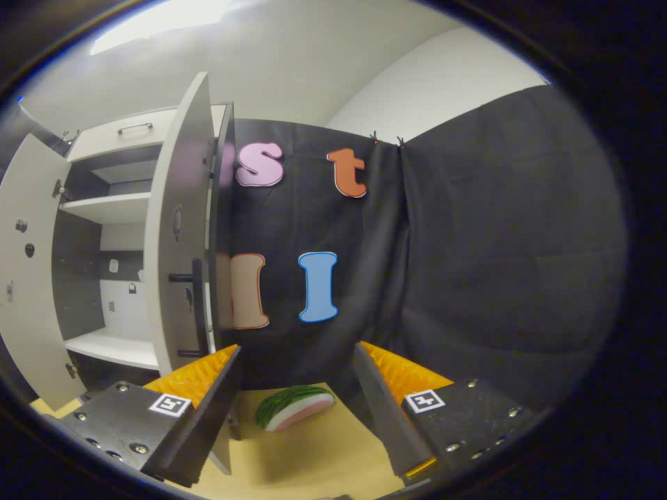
What's the camera depth reading for the watermelon slice near (294, 407) in centimetres? -> The depth is 54.6 centimeters.
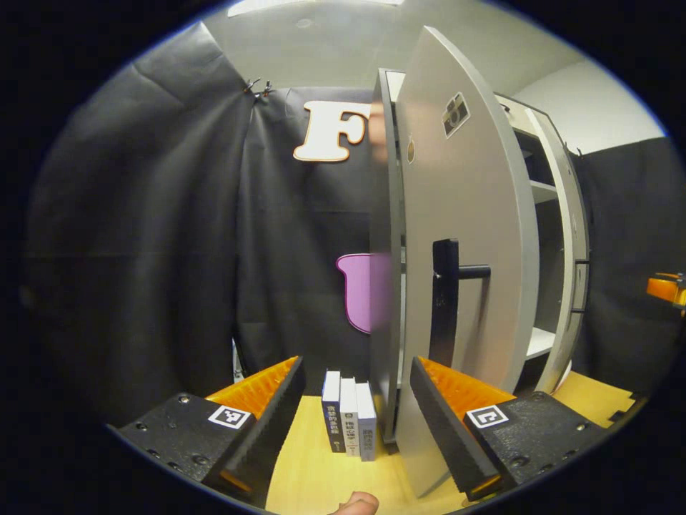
What's the camera depth reading for pixel (272, 188) in centimetres? -> The depth is 66.3 centimeters.
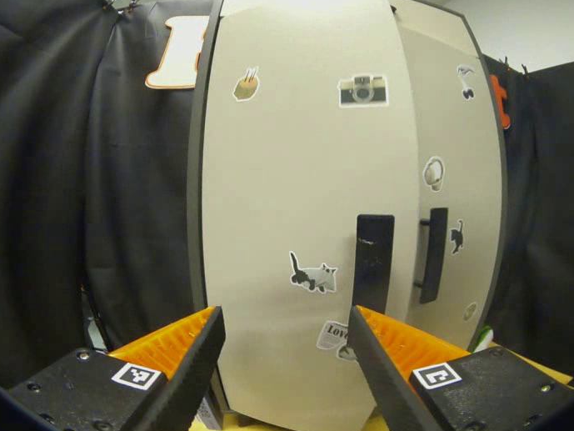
What's the camera depth reading for pixel (279, 143) in centimetres? -> The depth is 27.2 centimeters.
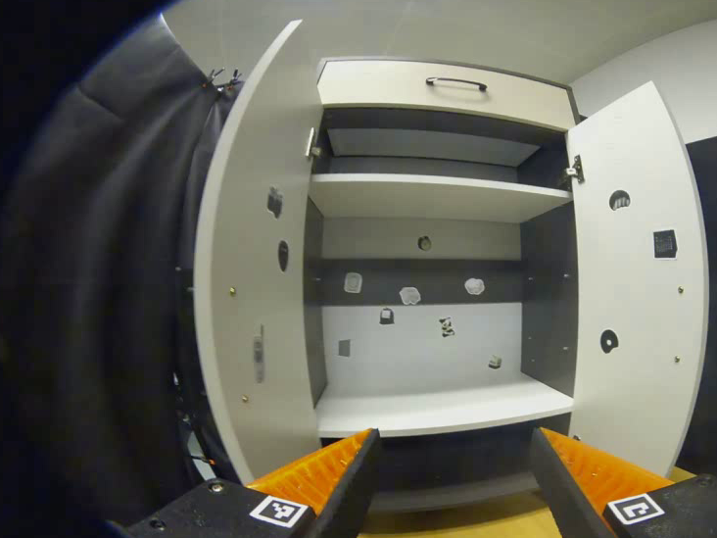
What's the camera depth reading for pixel (523, 490) in centimetres? -> The depth is 37.5 centimeters.
